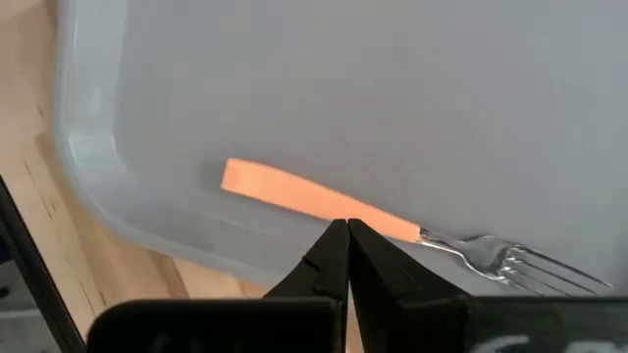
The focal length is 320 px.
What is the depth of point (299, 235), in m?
0.187
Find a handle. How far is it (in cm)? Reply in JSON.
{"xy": [256, 180], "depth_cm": 17.7}
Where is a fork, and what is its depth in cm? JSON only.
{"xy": [500, 259], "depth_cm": 17.6}
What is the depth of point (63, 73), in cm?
17.7
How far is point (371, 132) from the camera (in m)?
0.176
